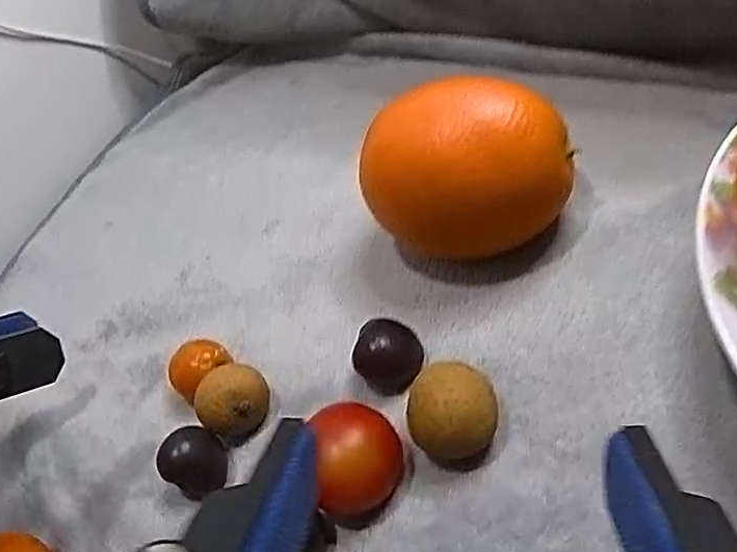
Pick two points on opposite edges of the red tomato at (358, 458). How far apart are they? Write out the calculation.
Real size: about 3.2 cm
Edge pixels: (351, 402), (366, 513)
Size in the image = sqrt((366 - 351)^2 + (513 - 402)^2) = 112 px
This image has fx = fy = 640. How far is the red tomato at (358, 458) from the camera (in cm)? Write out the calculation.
Distance = focal length * real size / size in the image = 640 * 3.2 / 112 = 18.3 cm
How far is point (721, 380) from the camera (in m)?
0.17
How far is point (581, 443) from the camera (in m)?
0.17
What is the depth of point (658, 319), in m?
0.19
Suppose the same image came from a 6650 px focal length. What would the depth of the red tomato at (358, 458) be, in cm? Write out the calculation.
Distance = focal length * real size / size in the image = 6650 * 3.2 / 112 = 190.0 cm
